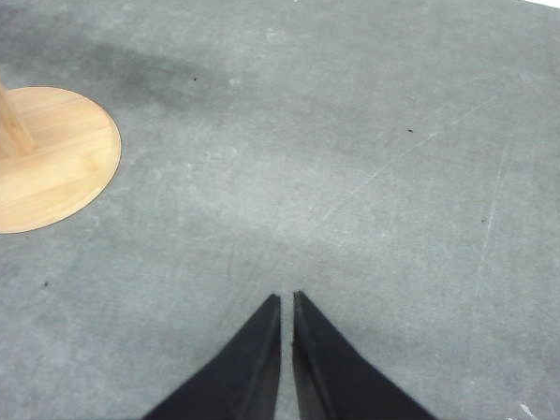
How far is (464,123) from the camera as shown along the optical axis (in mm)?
436

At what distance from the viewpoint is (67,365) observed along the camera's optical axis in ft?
0.933

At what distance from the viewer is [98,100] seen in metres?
0.409

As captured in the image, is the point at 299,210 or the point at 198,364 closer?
the point at 198,364

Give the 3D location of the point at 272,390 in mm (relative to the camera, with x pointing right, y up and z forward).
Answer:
(-2, -42, 100)

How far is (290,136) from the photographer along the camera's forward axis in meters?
0.407

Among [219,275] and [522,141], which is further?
[522,141]

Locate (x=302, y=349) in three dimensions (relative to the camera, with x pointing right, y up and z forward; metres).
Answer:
(0.005, -0.032, 0.097)

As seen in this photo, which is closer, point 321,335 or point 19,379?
point 321,335

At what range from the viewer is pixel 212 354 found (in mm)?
296

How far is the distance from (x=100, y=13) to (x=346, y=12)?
28.7cm

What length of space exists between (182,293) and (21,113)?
220 mm

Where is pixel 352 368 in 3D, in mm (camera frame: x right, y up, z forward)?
(14, -31, 83)

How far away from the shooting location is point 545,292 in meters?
0.342

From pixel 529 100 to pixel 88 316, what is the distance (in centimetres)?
48.1

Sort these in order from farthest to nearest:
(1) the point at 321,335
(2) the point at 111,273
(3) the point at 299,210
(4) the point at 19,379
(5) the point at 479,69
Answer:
(5) the point at 479,69, (3) the point at 299,210, (2) the point at 111,273, (4) the point at 19,379, (1) the point at 321,335

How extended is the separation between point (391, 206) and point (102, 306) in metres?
0.246

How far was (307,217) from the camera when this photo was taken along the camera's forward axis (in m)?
0.360

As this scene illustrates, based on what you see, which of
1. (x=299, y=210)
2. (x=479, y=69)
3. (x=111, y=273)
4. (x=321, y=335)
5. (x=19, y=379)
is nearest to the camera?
(x=321, y=335)

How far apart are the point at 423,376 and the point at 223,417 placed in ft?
0.885

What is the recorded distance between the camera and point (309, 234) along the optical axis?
351 mm

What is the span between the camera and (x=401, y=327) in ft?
1.039

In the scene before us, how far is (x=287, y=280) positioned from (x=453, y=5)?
0.447 metres
